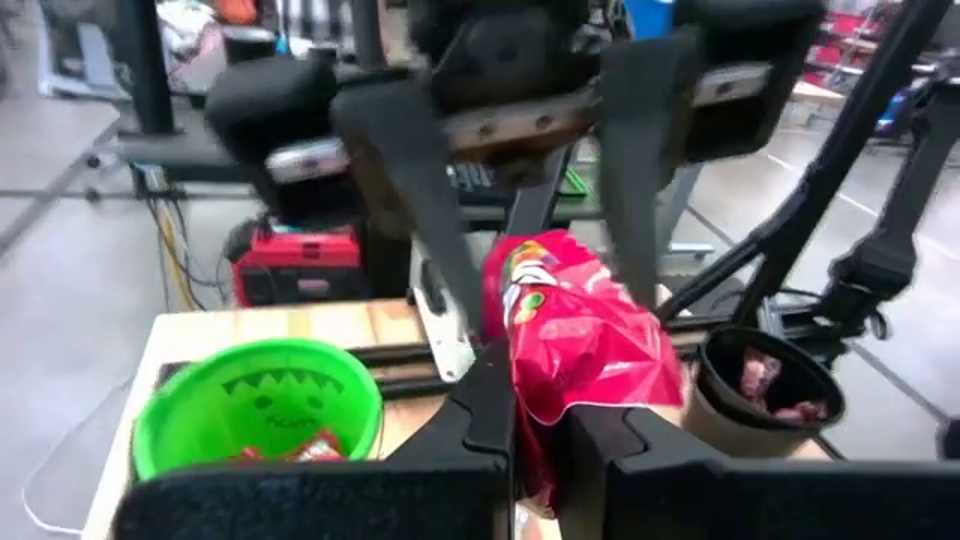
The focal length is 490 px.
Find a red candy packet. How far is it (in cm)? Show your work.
Position in the image: (591, 350)
Endpoints: (513, 379), (668, 338)
Span in pixels = √((668 − 513)² + (379 − 338)²) = 160 px
Physical span ≈ 2.8 cm
Distance = focal length × physical span / span in pixels = 490 × 2.8 / 160 = 8.6 cm
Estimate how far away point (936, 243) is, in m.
3.237
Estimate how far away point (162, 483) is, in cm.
3.5
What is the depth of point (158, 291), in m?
1.873
